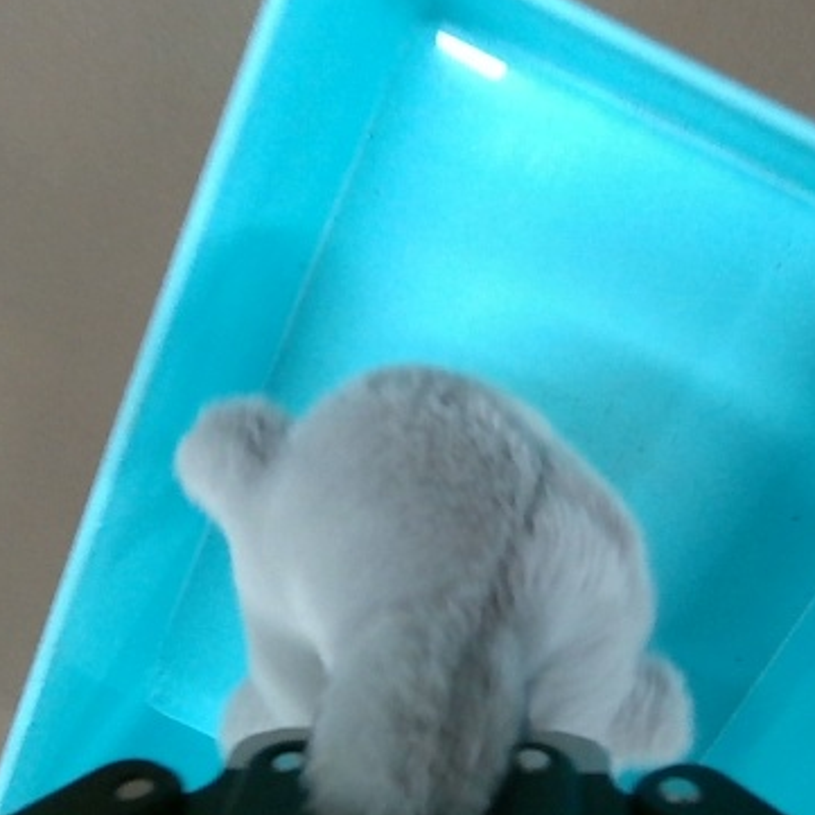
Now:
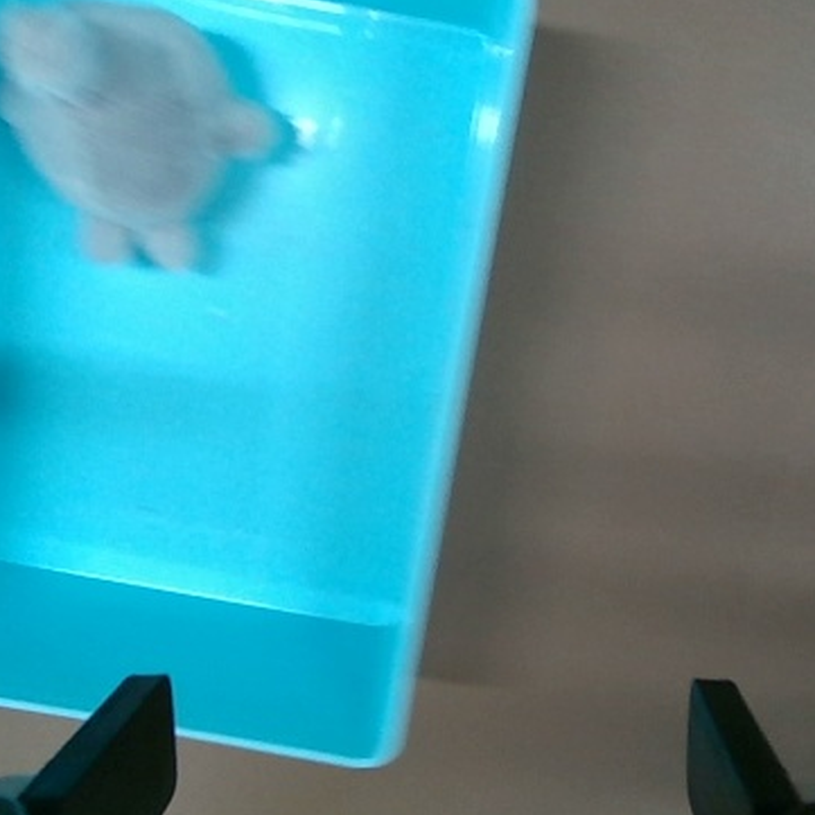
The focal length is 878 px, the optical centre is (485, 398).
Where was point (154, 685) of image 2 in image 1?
on the gripper
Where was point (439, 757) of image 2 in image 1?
out of view
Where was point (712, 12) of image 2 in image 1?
out of view
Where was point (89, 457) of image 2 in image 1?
hidden
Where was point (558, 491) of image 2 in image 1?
out of view
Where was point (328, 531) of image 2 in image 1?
hidden
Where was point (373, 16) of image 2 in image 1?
out of view
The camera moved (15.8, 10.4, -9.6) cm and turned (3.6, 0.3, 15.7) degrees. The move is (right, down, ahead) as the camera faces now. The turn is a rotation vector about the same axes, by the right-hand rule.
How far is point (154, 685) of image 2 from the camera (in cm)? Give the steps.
In image 1: it moves with the camera, so can't triangulate
Depth by eye ≈ 14.6 cm
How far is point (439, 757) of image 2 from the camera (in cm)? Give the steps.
In image 1: out of view, so can't triangulate
Depth by eye ≈ 48.6 cm
